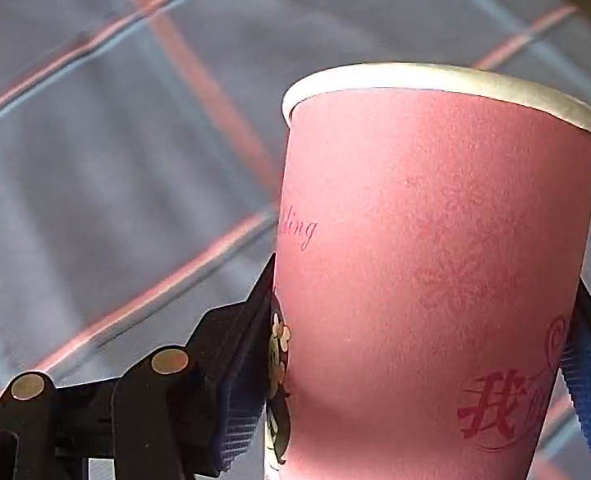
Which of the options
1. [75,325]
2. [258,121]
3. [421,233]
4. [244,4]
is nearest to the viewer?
[421,233]

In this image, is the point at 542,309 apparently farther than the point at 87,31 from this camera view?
No

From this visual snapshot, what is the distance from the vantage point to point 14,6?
1.016 feet

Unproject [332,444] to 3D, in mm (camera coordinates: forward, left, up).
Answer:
(86, -5, -37)

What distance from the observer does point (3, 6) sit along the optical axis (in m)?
0.31

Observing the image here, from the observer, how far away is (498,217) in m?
0.08

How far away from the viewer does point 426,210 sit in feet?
0.25

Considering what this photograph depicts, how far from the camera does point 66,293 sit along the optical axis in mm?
229

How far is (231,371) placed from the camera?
8.6cm

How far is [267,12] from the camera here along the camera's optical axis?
0.27 m

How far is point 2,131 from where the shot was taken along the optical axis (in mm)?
268

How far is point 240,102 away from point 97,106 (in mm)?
86

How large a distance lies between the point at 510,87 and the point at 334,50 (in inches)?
7.75

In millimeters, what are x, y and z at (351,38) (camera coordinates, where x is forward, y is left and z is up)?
(256, -28, 108)

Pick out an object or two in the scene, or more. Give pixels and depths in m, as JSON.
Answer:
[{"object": "bench", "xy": [20, 99], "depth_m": 0.274}, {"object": "pink paper cup", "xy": [431, 305], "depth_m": 0.078}]

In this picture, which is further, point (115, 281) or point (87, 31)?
point (87, 31)

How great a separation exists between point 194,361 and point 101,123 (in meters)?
0.21

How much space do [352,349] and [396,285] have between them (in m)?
0.01
